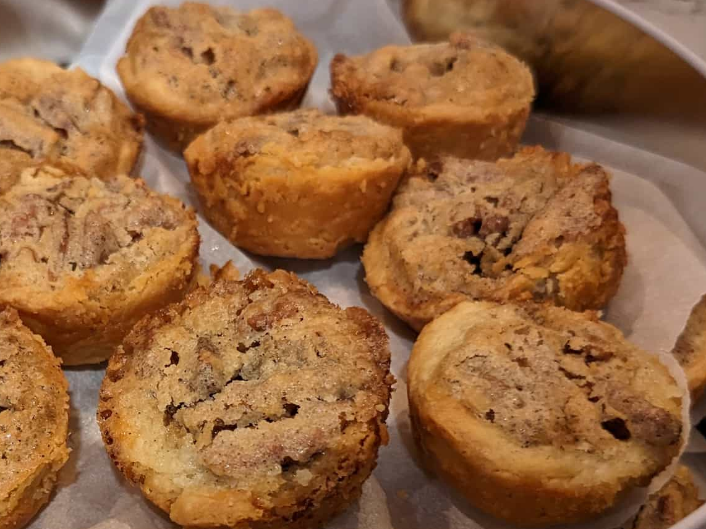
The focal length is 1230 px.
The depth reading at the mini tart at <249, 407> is 8.1 inches.
